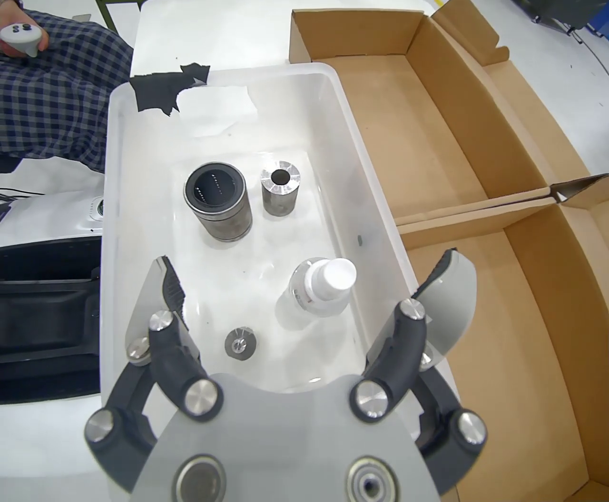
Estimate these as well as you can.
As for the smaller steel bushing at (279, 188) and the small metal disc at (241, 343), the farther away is the smaller steel bushing.
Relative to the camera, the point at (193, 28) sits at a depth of 35.8 cm.
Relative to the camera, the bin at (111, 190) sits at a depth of 15.1 cm.
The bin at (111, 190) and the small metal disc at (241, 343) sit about 14.3 cm from each other.
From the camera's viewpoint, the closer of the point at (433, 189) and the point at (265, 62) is the point at (433, 189).
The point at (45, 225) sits 44.7 cm from the camera.
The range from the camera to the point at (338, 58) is 34.9 cm.
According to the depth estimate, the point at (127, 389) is 7.3 cm from the camera.
